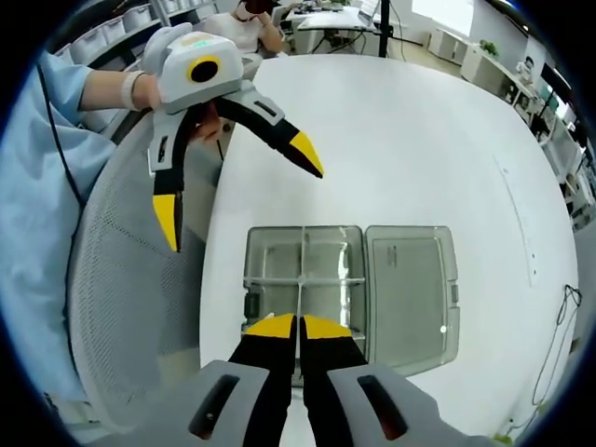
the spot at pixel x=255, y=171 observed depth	285 millimeters
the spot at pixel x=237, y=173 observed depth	288 millimeters
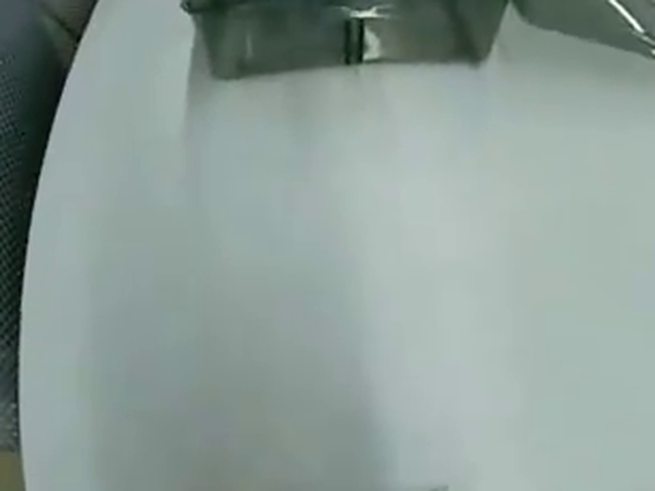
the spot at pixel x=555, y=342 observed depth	125 millimeters
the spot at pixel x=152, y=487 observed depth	115 millimeters
